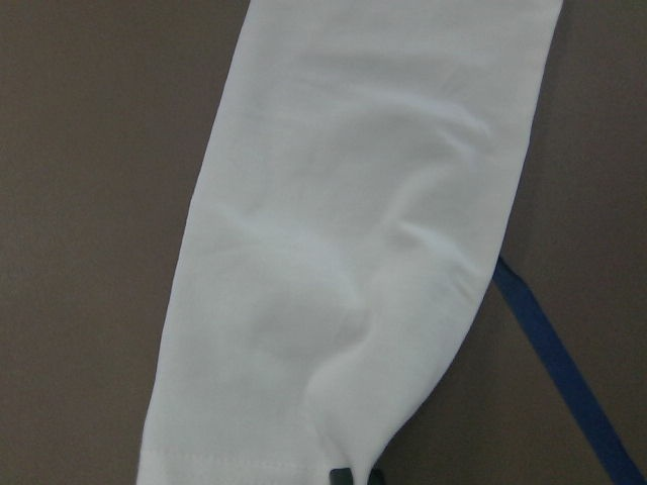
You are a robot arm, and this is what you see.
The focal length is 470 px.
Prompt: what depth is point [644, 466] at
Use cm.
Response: approx. 15.6cm

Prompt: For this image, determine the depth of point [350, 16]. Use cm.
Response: approx. 20.8cm

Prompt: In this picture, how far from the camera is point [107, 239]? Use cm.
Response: approx. 19.4cm

